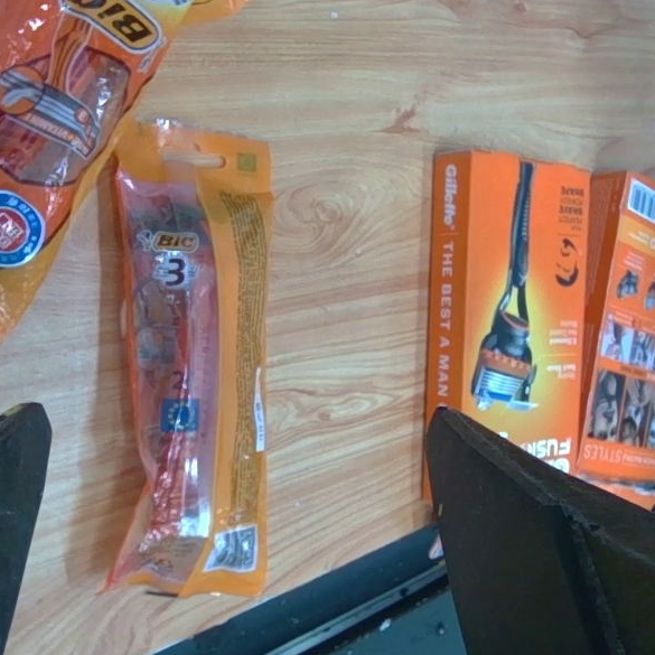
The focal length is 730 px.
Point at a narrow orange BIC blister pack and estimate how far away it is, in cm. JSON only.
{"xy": [193, 175], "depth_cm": 28.3}
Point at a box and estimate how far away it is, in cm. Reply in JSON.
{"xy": [512, 216], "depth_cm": 36.0}
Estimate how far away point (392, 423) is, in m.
0.356
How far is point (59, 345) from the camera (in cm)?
26.2
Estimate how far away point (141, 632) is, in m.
0.288
